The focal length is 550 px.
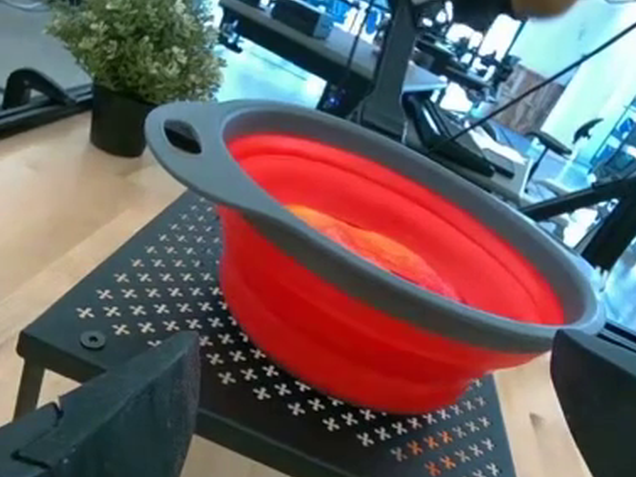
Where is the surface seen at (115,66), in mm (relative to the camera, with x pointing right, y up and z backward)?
(-214, 182, -584)

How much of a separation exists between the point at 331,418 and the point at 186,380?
14.4cm

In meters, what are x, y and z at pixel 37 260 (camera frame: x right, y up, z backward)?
(-0.229, -0.018, -0.448)

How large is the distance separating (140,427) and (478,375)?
16.7 centimetres

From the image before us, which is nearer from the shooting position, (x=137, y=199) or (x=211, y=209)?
(x=211, y=209)

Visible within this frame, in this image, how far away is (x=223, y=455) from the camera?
35.6cm

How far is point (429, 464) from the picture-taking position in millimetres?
227

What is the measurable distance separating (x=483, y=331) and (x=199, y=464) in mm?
239

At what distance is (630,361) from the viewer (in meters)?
0.087

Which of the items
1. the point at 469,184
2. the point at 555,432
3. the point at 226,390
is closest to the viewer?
the point at 226,390

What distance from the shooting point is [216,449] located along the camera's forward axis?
1.179ft

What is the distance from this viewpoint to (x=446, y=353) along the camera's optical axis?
190 millimetres

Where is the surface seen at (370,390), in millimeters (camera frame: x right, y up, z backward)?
(21, -61, -218)

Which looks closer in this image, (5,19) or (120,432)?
(120,432)

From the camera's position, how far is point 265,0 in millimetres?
1299

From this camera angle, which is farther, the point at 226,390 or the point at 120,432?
the point at 226,390

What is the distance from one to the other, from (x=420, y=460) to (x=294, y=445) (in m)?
0.058

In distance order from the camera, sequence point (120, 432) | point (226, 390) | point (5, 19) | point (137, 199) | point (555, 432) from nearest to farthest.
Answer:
point (120, 432)
point (226, 390)
point (555, 432)
point (137, 199)
point (5, 19)

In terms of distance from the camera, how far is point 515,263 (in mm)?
304

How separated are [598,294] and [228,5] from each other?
1.168 m

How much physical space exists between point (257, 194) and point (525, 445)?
43.9cm

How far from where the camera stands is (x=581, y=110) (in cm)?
499.1

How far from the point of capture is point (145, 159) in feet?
2.277
